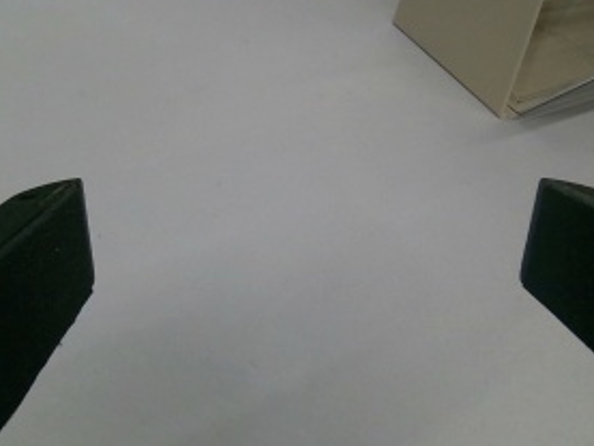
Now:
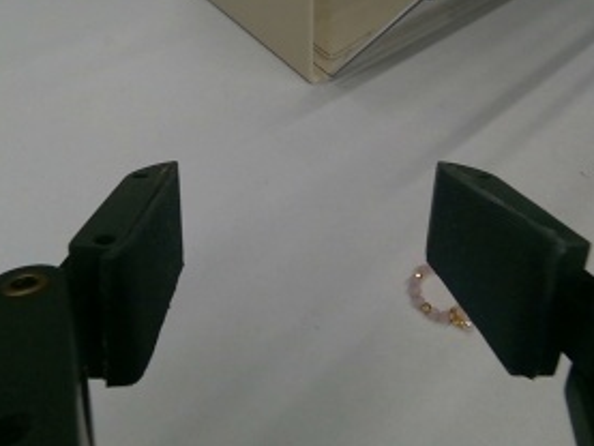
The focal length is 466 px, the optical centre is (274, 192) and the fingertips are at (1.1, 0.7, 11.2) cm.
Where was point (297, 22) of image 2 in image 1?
[503, 64]
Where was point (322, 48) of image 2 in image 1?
[511, 91]
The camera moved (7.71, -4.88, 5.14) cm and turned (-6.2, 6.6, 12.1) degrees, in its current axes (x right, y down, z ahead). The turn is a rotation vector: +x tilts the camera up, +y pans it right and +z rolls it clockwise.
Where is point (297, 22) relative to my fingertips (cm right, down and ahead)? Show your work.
Same point in image 1: (503, 64)
Lens distortion: small
Without the rotation = (503, 64) rotated by (6.2, -6.6, -12.1) degrees = (411, -25)
Shift in x = 411 - 297 = 114 px
Pixels from centre = 411 - 274 = 137 px
Depth = (focal length × move right - pixels from centre × move ahead) / shift = (466 × 7.71 - 137 × 5.14) / 114 = (3592.86 - 704.18) / 114 = 2888.68 / 114 = 25.3 cm
Right of the camera = (x - centre x) × depth / focal length = (297 - 274) × 25.3 / 466 = 1.2 cm
Down from the camera = (y - centre y) × depth / focal length = (22 - 192) × 25.3 / 466 = -9.2 cm
From the fingertips = (right, down, depth) - fingertips = (1.2, -9.2, 25.3) - (1.1, 0.7, 11.2) = (0.1, -9.9, 14.1) cm
Would the fingertips close on that exact spot? no
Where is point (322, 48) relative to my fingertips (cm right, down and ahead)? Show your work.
Same point in image 1: (511, 91)
Lens distortion: small
Without the rotation = (511, 91) rotated by (6.2, -6.6, -12.1) degrees = (423, 1)
Shift in x = 423 - 322 = 101 px
Pixels from centre = 423 - 274 = 149 px
Depth = (focal length × move right - pixels from centre × move ahead) / shift = (466 × 7.71 - 149 × 5.14) / 101 = (3592.86 - 765.86) / 101 = 2827 / 101 = 28.0 cm
Right of the camera = (x - centre x) × depth / focal length = (322 - 274) × 28.0 / 466 = 2.9 cm
Down from the camera = (y - centre y) × depth / focal length = (48 - 192) × 28.0 / 466 = -8.7 cm
From the fingertips = (right, down, depth) - fingertips = (2.9, -8.7, 28.0) - (1.1, 0.7, 11.2) = (1.8, -9.4, 16.8) cm
Would the fingertips close on that exact spot? no
